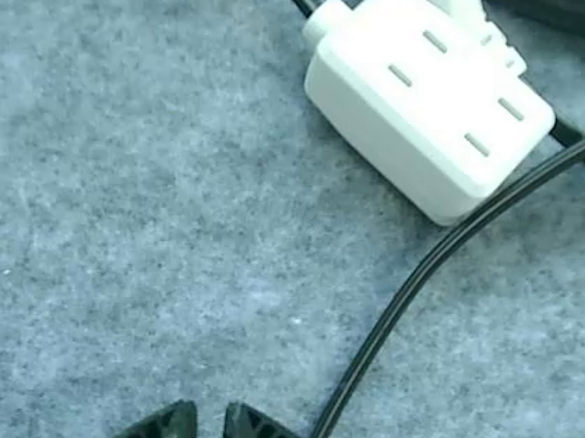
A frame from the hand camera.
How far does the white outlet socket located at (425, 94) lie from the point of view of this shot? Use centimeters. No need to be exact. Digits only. 13
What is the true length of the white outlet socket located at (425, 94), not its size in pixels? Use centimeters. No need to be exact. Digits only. 6
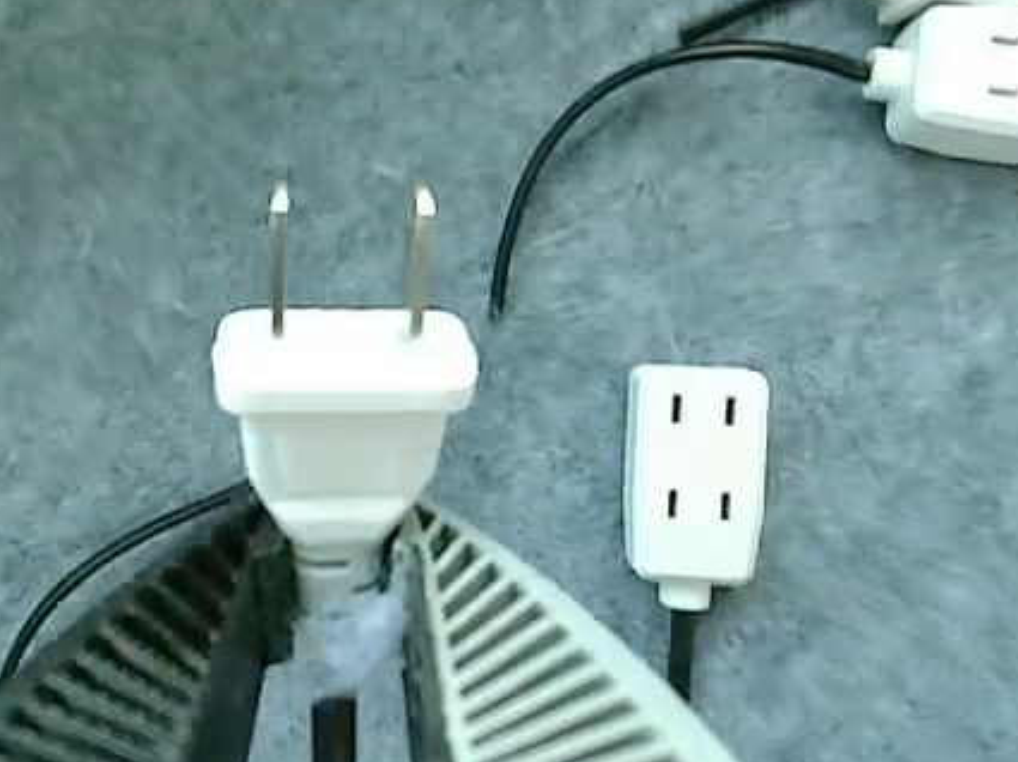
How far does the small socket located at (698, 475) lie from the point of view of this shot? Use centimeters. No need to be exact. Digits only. 25
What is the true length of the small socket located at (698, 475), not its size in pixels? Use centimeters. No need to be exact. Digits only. 5
